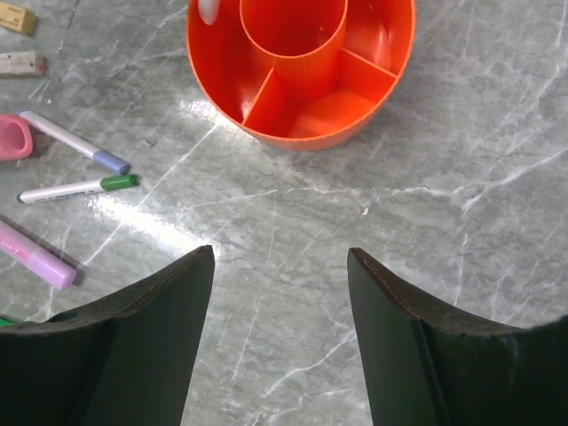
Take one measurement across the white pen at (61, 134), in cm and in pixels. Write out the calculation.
True size ≈ 12.1 cm
Opposite edges: (19, 112), (128, 170)
Size in the image = sqrt((128 - 19)^2 + (170 - 112)^2) = 123 px
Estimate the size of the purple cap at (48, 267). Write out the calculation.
True size ≈ 4.8 cm
Opposite edges: (30, 255), (71, 282)
Size in the image = sqrt((71 - 30)^2 + (282 - 255)^2) = 49 px
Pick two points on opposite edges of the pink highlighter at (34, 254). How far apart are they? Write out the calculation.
True size ≈ 2.2 cm
Opposite edges: (26, 266), (39, 247)
Size in the image = sqrt((39 - 26)^2 + (266 - 247)^2) = 23 px
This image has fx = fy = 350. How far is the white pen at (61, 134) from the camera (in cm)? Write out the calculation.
Depth = focal length * true size / size in the image = 350 * 12.1 / 123 = 34.4 cm
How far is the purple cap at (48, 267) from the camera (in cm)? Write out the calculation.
Depth = focal length * true size / size in the image = 350 * 4.8 / 49 = 34.3 cm
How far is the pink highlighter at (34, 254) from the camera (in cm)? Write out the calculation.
Depth = focal length * true size / size in the image = 350 * 2.2 / 23 = 33.5 cm
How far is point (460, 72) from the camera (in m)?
0.303
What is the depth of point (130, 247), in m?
0.342
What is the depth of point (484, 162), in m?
0.304
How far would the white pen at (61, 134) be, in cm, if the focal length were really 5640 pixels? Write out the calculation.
Depth = focal length * true size / size in the image = 5640 * 12.1 / 123 = 554.8 cm
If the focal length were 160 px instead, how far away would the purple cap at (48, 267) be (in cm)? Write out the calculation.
Depth = focal length * true size / size in the image = 160 * 4.8 / 49 = 15.7 cm
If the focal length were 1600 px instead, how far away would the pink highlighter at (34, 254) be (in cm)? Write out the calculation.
Depth = focal length * true size / size in the image = 1600 * 2.2 / 23 = 153.0 cm
